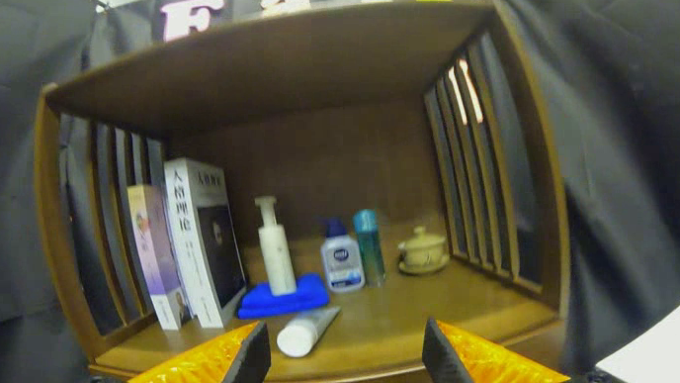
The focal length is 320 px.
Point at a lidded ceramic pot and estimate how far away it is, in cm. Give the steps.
Location: (422, 252)
Opposite edges: (398, 250), (447, 250)
Size in the image = 447 − 398 = 49 px
Physical size ≈ 8.0 cm
Depth = focal length × physical size ÷ size in the image = 320 × 8.0 ÷ 49 = 52.2 cm
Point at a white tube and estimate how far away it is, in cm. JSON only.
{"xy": [306, 333], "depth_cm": 30.0}
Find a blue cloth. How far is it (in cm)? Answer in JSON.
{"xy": [272, 305], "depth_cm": 43.1}
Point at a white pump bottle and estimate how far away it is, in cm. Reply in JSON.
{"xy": [277, 249], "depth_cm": 49.3}
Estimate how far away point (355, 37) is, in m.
0.33
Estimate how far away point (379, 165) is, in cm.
60.5
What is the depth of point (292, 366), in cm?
27.4
